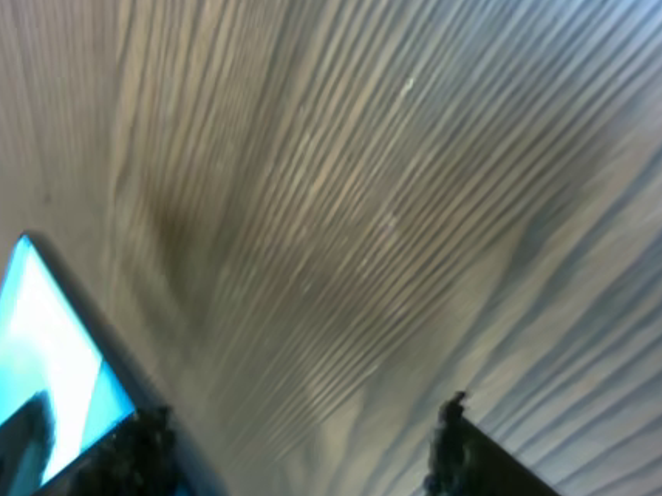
### Tell me how much more distant the point at (85,251) is than the point at (61,102). Measure in inches.
About 2.6 inches.

### What's the straight distance from the point at (85,251) over to the point at (532,422) (inches)?
About 10.8 inches.

### how far apart the point at (413,305) and the point at (313,141)
Measure in inches.
About 2.5 inches.

### Give me the depth of the point at (532,422). Measure in inches.
About 6.4 inches.

### Which object lies further away from the lens, the point at (313,141) or the point at (172,404)?
The point at (172,404).

